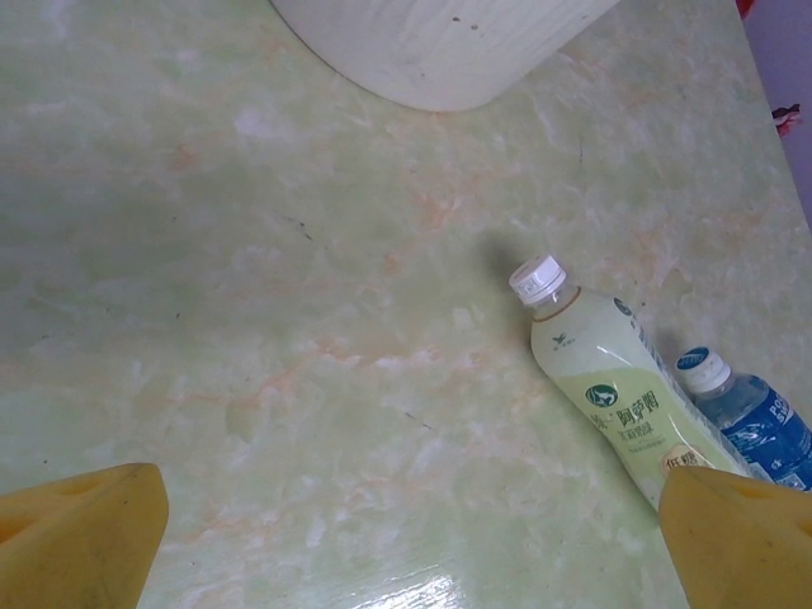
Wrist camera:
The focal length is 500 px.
Looking down the gripper's axis, the fingertips are behind the green-label bottle at (609, 381) by 15.8 cm.
The side of the gripper that the blue-label bottle at (747, 424) is on is the right.
Measured left/right from the fingertips, the green-label bottle at (609, 381) sits 11.1 cm right.
